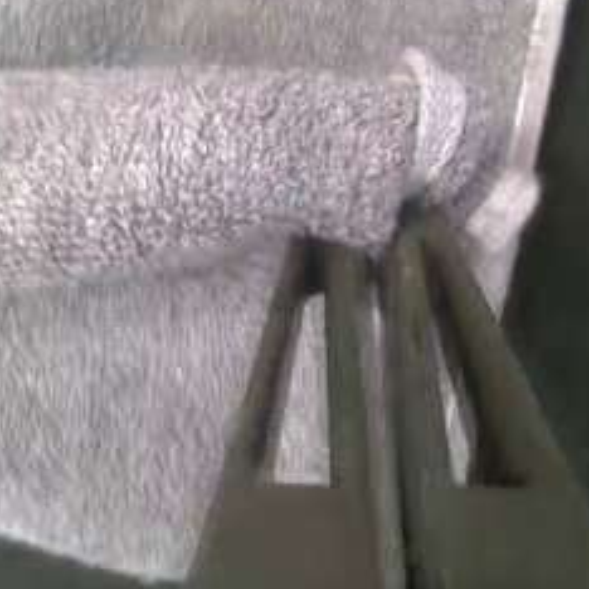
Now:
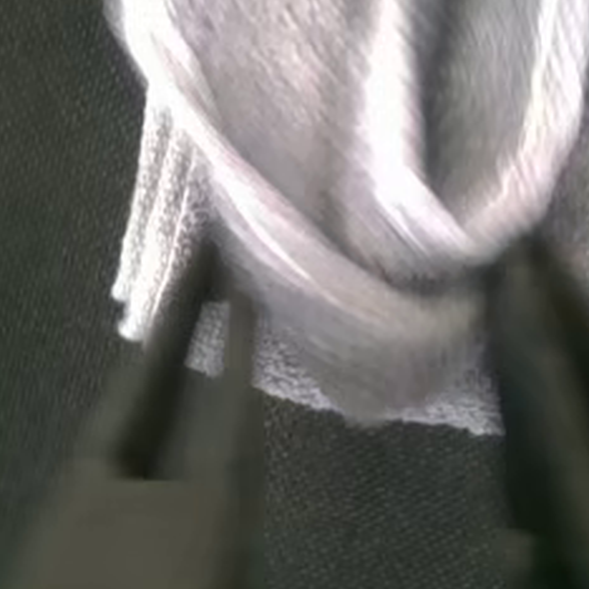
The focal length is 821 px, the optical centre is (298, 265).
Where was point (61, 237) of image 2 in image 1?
out of view
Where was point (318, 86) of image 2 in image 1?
out of view
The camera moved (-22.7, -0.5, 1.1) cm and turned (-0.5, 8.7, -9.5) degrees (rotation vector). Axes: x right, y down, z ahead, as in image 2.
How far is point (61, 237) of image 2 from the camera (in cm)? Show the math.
Same point in image 1: out of view, so can't triangulate
Estimated depth ≈ 16.6 cm
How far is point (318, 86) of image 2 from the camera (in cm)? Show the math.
Same point in image 1: out of view, so can't triangulate
Estimated depth ≈ 13.5 cm
